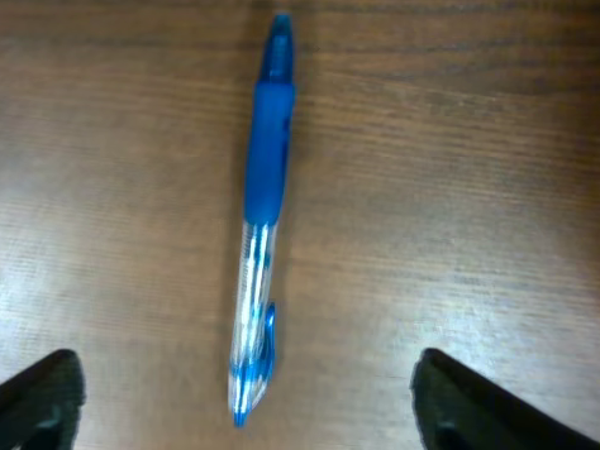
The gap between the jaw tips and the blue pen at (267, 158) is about 0.057 metres.
